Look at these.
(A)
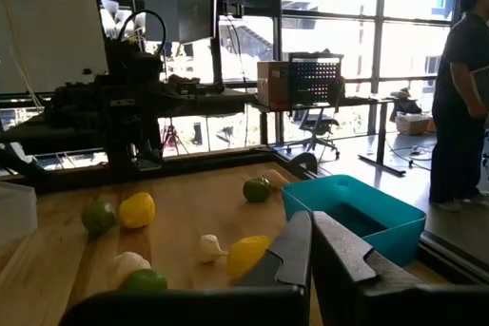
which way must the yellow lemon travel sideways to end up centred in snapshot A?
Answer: right
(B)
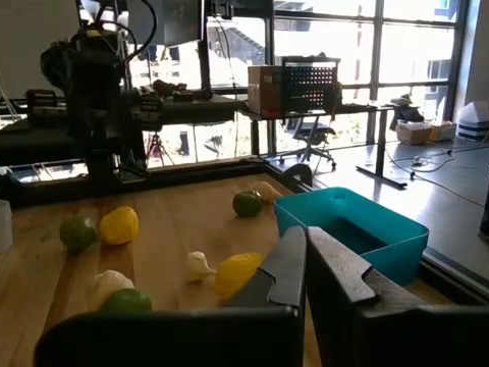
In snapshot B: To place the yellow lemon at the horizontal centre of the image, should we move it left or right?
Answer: right
